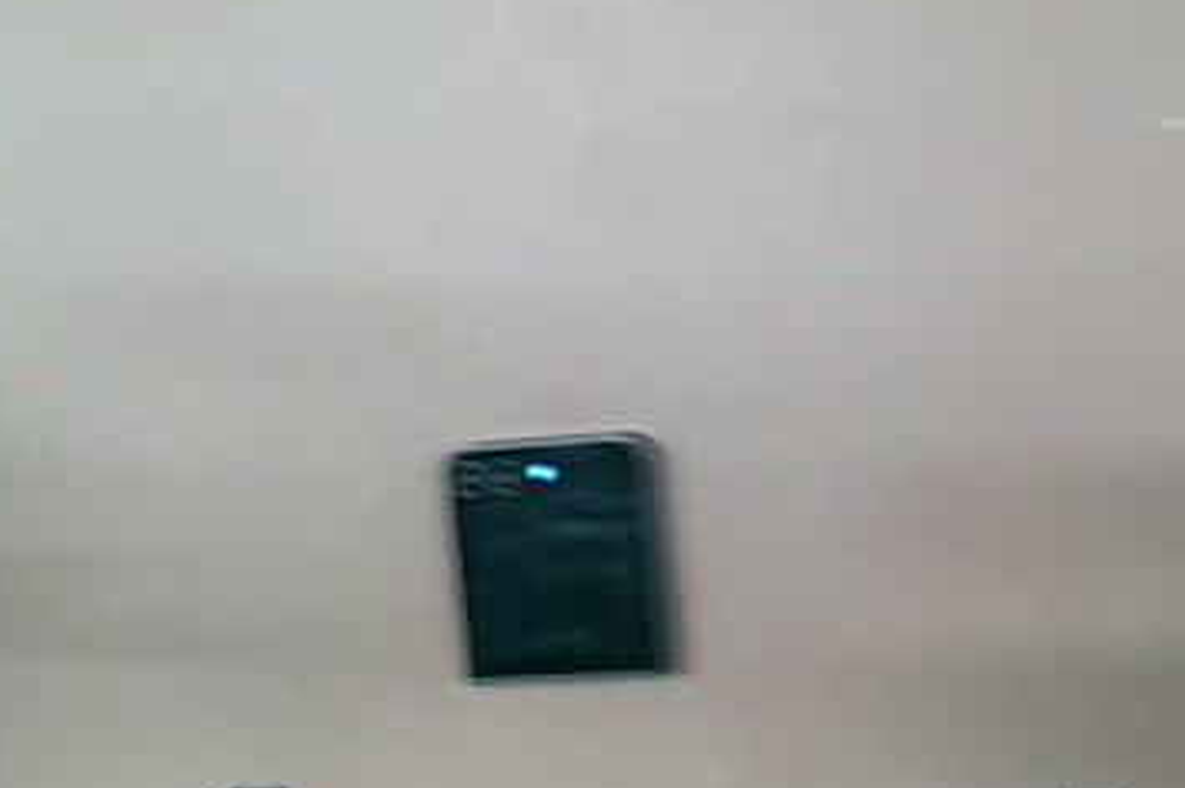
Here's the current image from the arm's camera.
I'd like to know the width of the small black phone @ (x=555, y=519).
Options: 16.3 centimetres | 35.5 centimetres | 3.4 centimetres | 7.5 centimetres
7.5 centimetres
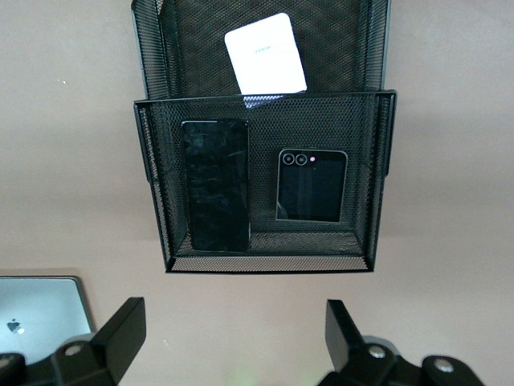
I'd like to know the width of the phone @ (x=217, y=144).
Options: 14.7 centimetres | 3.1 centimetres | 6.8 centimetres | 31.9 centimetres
6.8 centimetres
